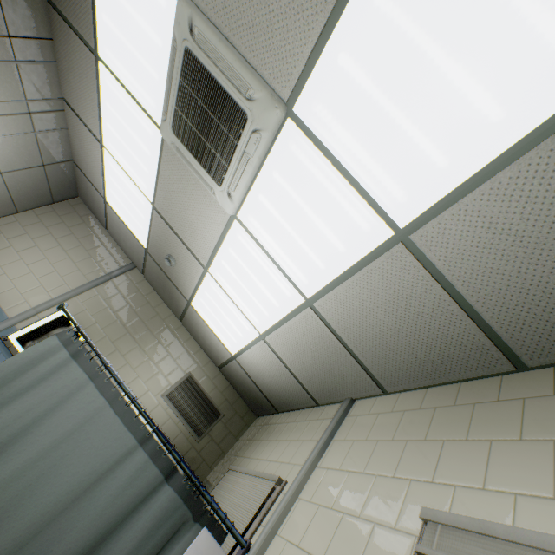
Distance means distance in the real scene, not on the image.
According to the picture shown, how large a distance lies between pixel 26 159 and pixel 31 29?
159 centimetres

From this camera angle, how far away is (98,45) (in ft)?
8.20

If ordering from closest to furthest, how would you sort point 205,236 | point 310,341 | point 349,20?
point 349,20 < point 310,341 < point 205,236

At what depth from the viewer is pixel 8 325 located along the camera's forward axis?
3561mm

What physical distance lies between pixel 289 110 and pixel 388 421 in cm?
220

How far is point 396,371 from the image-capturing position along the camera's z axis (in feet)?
6.88

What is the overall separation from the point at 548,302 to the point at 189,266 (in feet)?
10.5

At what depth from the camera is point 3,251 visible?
13.0 feet

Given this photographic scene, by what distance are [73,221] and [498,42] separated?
5490 mm

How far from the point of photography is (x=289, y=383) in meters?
3.25

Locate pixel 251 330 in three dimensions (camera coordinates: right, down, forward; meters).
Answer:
(-0.31, 0.62, 3.22)

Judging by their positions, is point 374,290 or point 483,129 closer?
point 483,129

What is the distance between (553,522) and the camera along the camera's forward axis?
3.06ft

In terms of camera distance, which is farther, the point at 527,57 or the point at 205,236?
the point at 205,236

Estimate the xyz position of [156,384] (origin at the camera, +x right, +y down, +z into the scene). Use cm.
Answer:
(-176, 156, 404)

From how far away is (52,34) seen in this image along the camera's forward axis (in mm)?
2889

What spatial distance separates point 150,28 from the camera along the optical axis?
202 centimetres

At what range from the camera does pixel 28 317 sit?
12.1 ft

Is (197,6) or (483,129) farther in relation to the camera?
(197,6)

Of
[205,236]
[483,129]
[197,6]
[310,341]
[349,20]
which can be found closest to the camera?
[483,129]

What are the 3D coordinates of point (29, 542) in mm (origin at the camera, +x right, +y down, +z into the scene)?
(-1012, 1079, 1130)

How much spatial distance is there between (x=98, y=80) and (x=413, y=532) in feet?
13.8

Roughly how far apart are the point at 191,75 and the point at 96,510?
252cm
